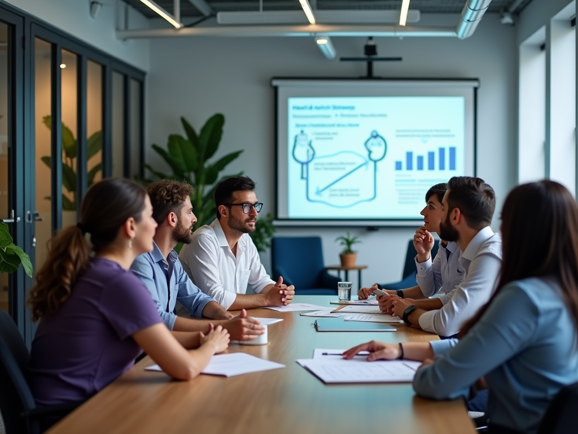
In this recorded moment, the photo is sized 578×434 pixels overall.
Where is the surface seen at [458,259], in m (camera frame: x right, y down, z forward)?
(0.78, 0.20, 3.04)

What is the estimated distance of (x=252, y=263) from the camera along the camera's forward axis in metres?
3.75

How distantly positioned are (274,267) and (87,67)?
2510 mm

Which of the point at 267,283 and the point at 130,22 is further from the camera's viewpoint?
the point at 130,22

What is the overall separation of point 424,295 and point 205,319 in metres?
1.30

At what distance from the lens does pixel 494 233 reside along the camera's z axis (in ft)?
8.96

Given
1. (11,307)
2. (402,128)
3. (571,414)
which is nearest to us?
(571,414)

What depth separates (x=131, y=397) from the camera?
1.71 m

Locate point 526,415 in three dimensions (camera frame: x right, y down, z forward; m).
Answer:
(0.57, 0.48, 1.60)

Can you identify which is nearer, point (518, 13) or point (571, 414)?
point (571, 414)

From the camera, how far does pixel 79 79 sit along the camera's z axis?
18.9 feet

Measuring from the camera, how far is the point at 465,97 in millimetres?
7012

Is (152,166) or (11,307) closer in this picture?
(11,307)

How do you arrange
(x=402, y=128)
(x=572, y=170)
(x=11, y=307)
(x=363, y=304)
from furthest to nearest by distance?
(x=402, y=128) → (x=572, y=170) → (x=11, y=307) → (x=363, y=304)

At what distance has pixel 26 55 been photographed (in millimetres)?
4785

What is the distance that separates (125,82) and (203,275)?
13.3 ft

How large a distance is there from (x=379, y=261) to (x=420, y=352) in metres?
5.19

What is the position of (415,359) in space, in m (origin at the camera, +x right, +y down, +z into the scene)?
(0.39, 0.44, 2.05)

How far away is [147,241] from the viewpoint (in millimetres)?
2018

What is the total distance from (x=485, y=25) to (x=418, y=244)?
4.34 metres

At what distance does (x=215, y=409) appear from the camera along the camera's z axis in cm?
161

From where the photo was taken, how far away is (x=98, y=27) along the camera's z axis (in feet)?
19.7

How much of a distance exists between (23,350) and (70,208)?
144 inches
